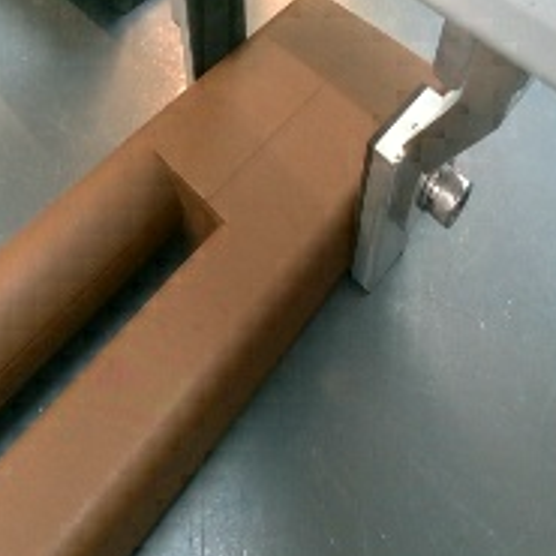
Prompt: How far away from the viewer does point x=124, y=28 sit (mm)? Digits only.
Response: 186

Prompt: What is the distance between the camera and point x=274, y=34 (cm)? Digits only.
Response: 15.0

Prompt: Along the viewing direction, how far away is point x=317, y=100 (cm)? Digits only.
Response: 13.6

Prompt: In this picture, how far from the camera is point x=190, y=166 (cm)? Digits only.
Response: 12.3

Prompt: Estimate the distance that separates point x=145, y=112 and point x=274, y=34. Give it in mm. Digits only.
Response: 51

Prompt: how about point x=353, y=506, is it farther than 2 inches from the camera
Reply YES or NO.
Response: YES

